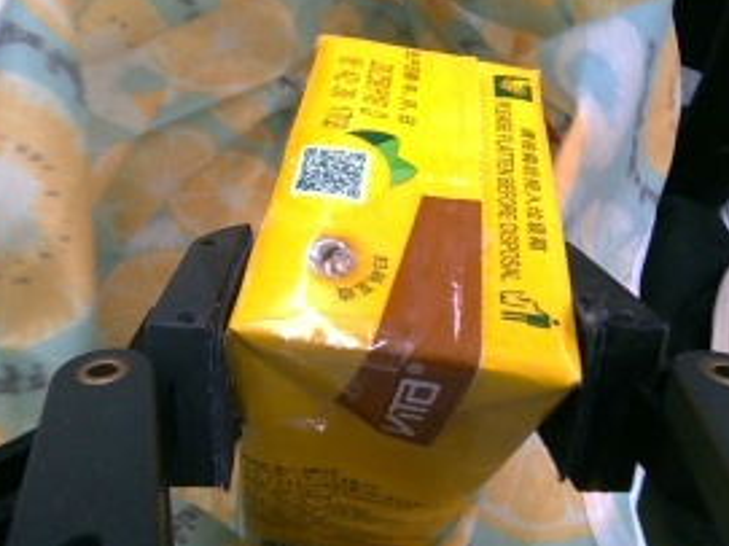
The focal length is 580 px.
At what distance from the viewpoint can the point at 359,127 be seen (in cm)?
9.1

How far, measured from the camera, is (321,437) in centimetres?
8.4

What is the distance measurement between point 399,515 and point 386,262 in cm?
4.7

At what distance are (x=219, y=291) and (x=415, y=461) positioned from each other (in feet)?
0.12

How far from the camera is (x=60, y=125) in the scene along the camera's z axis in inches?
3.72

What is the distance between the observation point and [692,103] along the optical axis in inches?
16.51

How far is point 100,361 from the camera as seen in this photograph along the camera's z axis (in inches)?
2.78

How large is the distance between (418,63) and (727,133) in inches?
16.05

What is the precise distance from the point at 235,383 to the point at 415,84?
5.7 cm

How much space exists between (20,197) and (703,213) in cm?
39.2

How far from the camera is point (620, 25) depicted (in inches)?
7.08

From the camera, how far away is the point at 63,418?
61 millimetres

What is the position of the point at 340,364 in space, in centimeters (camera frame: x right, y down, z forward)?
(-0.3, 1.1, 7.2)

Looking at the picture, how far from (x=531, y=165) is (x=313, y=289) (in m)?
0.04

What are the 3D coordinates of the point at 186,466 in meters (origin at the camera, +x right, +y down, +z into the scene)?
(-0.025, 0.027, 0.079)

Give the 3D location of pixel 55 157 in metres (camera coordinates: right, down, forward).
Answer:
(-0.052, -0.019, 0.093)

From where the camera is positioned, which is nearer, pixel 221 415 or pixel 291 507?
pixel 221 415

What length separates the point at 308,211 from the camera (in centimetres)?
8.0

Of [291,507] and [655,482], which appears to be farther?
[291,507]

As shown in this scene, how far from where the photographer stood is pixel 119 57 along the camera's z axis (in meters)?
0.17
